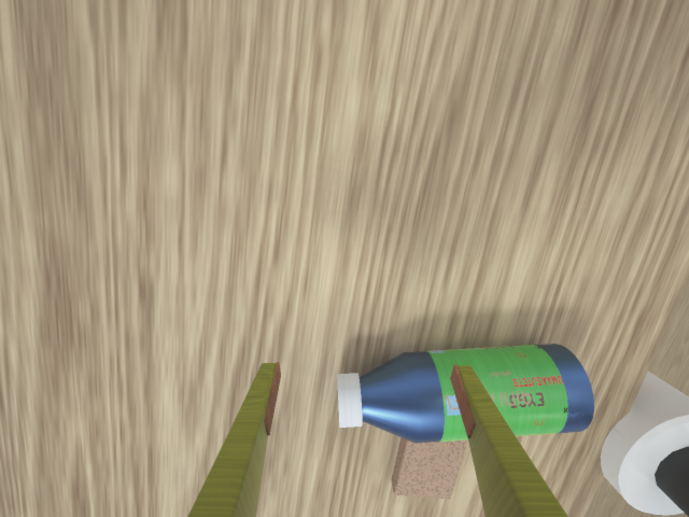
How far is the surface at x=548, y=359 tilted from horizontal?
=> 74°
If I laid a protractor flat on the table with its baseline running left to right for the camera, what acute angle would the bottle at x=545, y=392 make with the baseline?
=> 2°
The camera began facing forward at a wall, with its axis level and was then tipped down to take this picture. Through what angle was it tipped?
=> 74°
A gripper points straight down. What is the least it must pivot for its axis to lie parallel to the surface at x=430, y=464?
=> 90°
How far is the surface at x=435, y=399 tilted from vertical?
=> 58°
